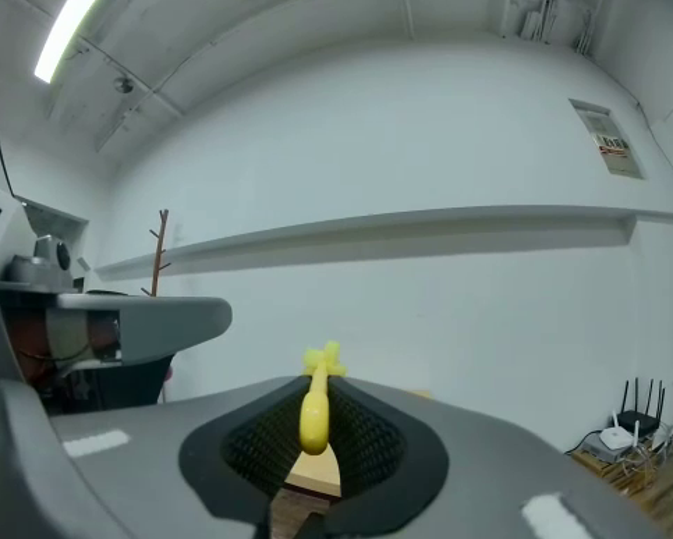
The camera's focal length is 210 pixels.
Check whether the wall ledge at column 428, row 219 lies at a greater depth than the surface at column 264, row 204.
no
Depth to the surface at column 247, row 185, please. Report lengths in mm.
roughly 1081 millimetres
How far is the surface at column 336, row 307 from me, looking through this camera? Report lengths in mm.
roughly 970 millimetres
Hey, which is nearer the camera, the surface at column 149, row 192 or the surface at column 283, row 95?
the surface at column 283, row 95
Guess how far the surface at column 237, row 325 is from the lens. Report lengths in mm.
roughly 1100 millimetres
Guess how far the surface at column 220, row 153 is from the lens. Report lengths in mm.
roughly 1227 millimetres
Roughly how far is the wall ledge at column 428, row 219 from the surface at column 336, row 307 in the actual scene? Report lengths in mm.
roughly 570 millimetres
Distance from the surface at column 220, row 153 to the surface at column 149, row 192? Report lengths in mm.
roughly 971 millimetres
